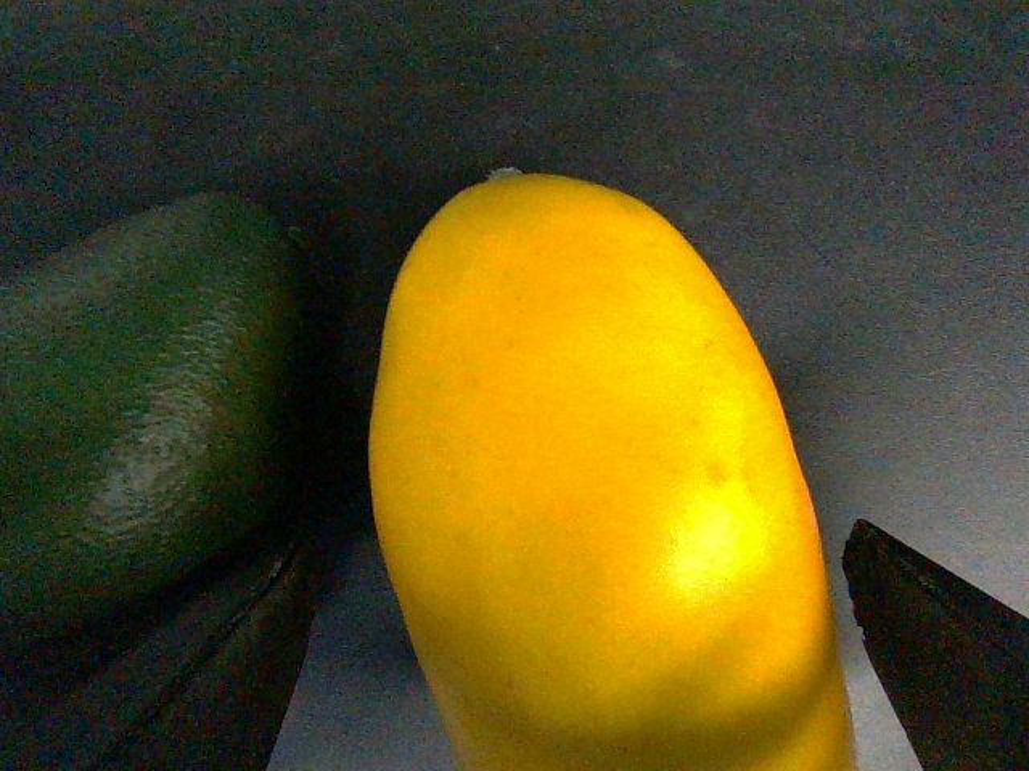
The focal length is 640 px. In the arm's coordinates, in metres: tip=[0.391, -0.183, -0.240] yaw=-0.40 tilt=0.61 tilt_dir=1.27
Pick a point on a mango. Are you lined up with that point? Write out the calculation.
Mango: pixel (595, 482)
Spot straight below the gripper: (565, 536)
Gap right in the image ≈ 0.003 m
Gap up in the image ≈ 0.011 m
Image right, in the arm's axes = (cos(yaw), sin(yaw)) = (cos(-0.40), sin(-0.40)) = (0.921, -0.389)
Image up, in the arm's axes = (-sin(yaw), cos(yaw)) = (0.389, 0.921)
Move = gap right × image right + gap up × image up = 0.003 × (0.921, -0.389) + 0.011 × (0.389, 0.921) = (0.007, 0.009) m
New position = tip + move = (0.391, -0.183) + (0.007, 0.009) = (0.398, -0.174) m
Distance to move = √(0.007² + 0.009²) = 0.011 m
Lined up (within 0.02 m)? 0.011 < 0.02, so yes
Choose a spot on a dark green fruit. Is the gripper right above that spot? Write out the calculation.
Dark green fruit: pixel (137, 402)
Spot straight below the gripper: (565, 536)
Gap right in the image ≈ -0.058 m
Gap up in the image ≈ 0.020 m
Image right, in the arm's axes = (cos(yaw), sin(yaw)) = (cos(-0.40), sin(-0.40)) = (0.921, -0.389)
Image up, in the arm's axes = (-sin(yaw), cos(yaw)) = (0.389, 0.921)
Move = gap right × image right + gap up × image up = -0.058 × (0.921, -0.389) + 0.020 × (0.389, 0.921) = (-0.046, 0.041) m
New position = tip + move = (0.391, -0.183) + (-0.046, 0.041) = (0.345, -0.142) m
Distance to move = √((-0.046)² + 0.041²) = 0.062 m
Lined up (within 0.02 m)? 0.062 ≥ 0.02, so no
